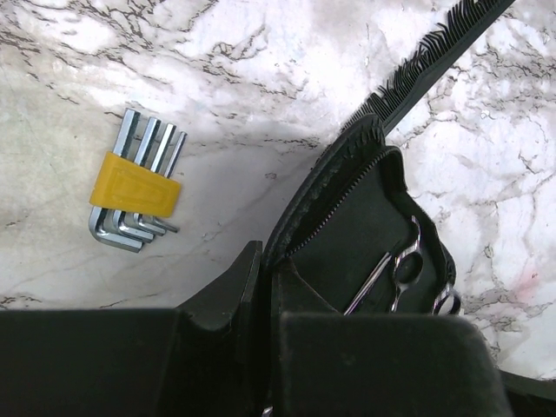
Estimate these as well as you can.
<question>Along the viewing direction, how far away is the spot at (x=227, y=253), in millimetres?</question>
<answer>177 mm.</answer>
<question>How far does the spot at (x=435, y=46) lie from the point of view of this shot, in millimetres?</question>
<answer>About 195 mm from the camera.</answer>
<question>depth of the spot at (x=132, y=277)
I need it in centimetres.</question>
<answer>Looks like 16.1 cm.</answer>
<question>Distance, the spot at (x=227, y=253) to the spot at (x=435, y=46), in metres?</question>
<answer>roughly 0.167 m</answer>
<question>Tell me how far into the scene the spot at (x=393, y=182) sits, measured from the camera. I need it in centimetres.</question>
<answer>19.9 cm from the camera.</answer>
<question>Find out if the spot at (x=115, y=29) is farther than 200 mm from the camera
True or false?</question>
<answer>False.</answer>
